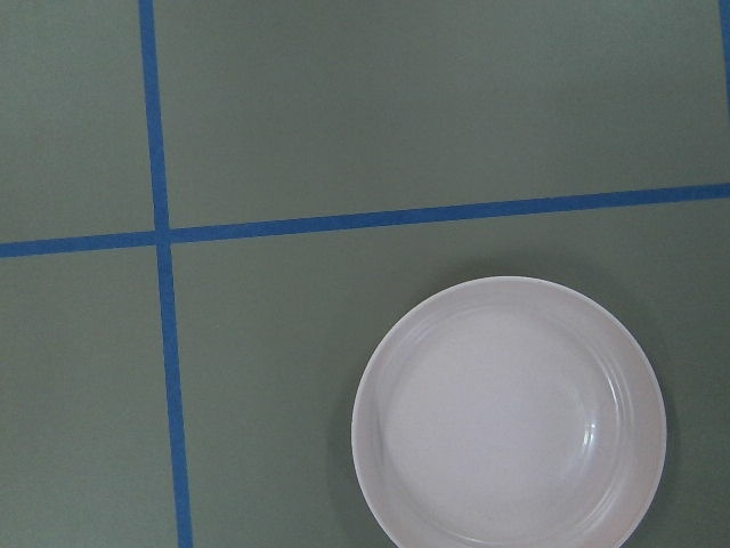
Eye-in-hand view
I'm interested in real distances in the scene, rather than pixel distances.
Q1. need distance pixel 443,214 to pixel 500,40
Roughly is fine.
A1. about 13cm

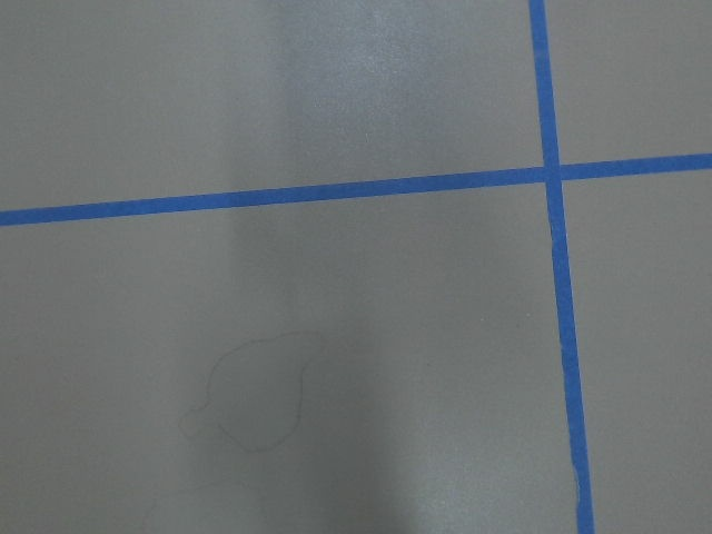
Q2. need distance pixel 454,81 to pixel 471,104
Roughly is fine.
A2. about 2cm

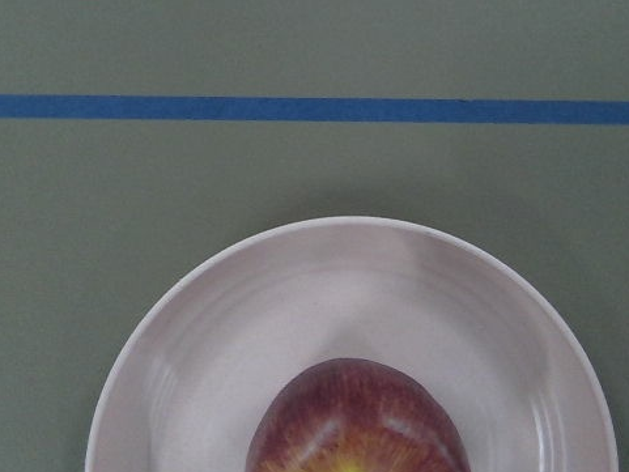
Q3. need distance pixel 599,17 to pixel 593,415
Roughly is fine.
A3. about 16cm

